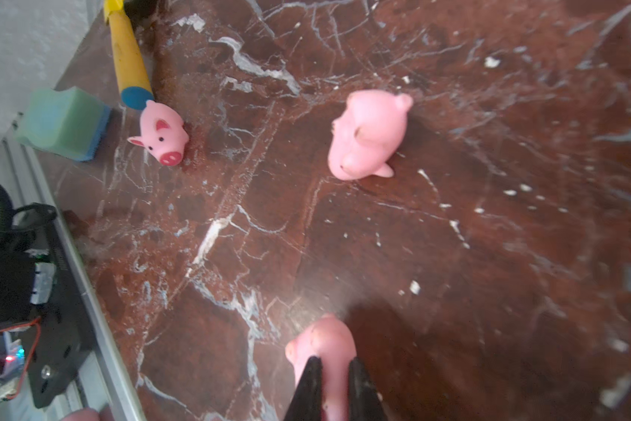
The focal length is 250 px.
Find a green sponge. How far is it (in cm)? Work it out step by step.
Pixel: (62, 126)
Edge pixels: (51, 152), (78, 88)
Apparent span = √((78 − 51)² + (152 − 88)²) = 69 px
True span ≈ 6.5 cm
Distance from the camera = focal length × true span ÷ apparent span = 250 × 6.5 ÷ 69 = 23.6 cm
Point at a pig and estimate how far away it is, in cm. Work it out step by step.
Pixel: (164, 138)
Edge pixels: (151, 154), (174, 110)
Apparent span = √((174 − 151)² + (154 − 110)²) = 50 px
True span ≈ 3.7 cm
Distance from the camera = focal length × true span ÷ apparent span = 250 × 3.7 ÷ 50 = 18.5 cm
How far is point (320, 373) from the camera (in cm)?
8.4
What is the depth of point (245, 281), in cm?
16.2
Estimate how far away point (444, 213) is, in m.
0.124
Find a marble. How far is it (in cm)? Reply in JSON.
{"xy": [506, 272], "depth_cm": 11.0}
